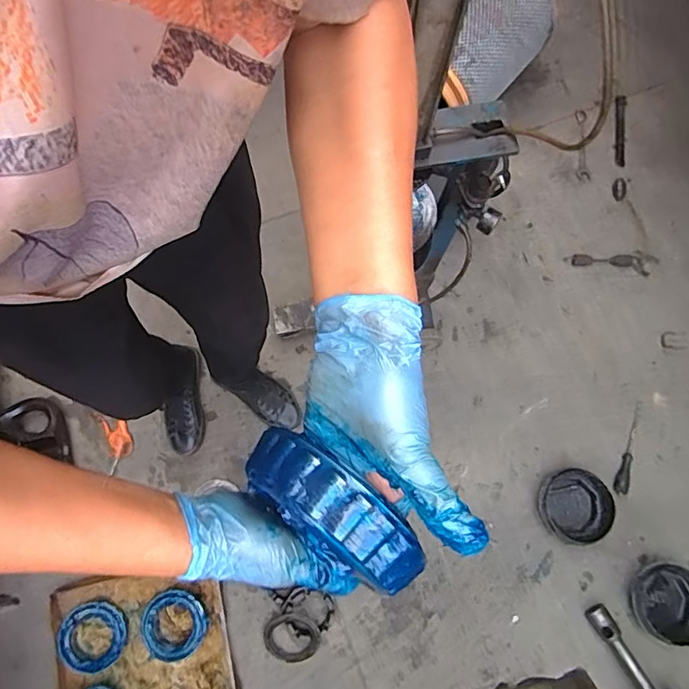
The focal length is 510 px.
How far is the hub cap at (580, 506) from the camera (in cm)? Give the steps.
Endpoints: (536, 506), (615, 506)
Actual span ≈ 18.7 cm
Span in pixels = 615 - 536 = 79 px
Distance from the camera = focal length · actual span / span in pixels = 510 · 18.7 / 79 = 120.7 cm
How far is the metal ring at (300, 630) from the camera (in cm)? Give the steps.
Endpoints: (262, 637), (321, 637)
Actual span ≈ 12.9 cm
Span in pixels = 321 - 262 = 59 px
Distance from the camera = focal length · actual span / span in pixels = 510 · 12.9 / 59 = 111.5 cm
